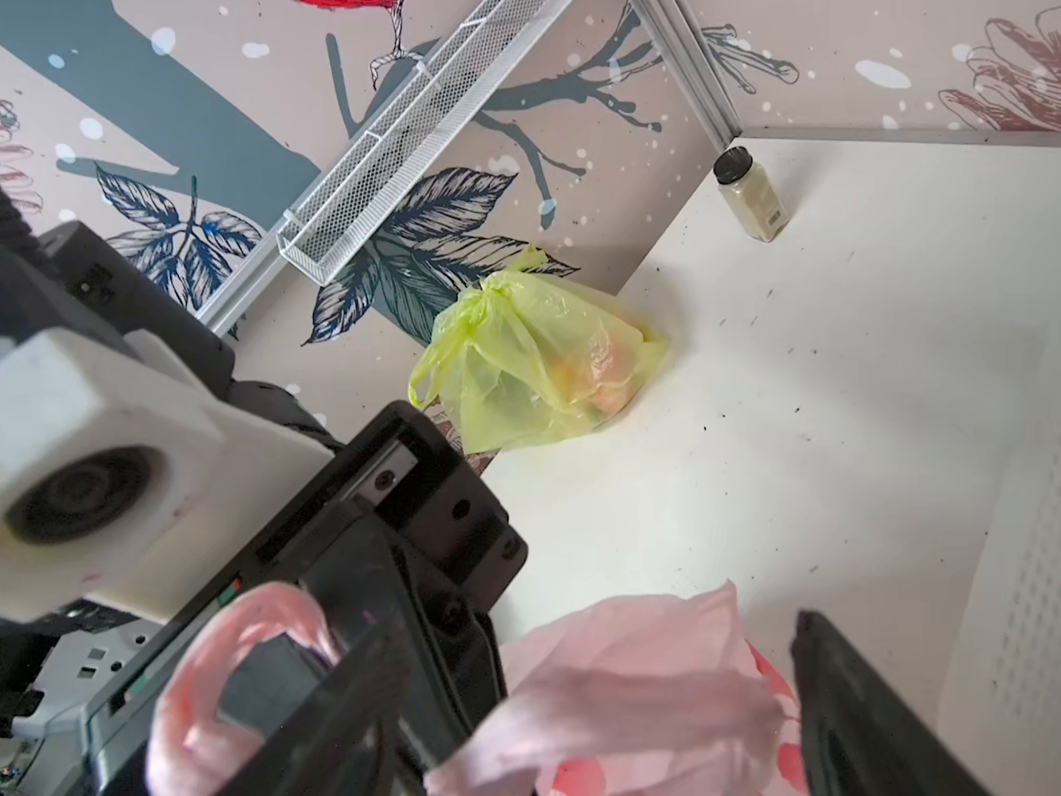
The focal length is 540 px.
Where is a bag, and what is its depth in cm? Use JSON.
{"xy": [536, 363], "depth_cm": 60.2}
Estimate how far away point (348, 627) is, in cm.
12.4
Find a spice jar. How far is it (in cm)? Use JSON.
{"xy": [748, 190], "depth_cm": 59.9}
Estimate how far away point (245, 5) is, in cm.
54.1
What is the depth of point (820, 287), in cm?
56.1
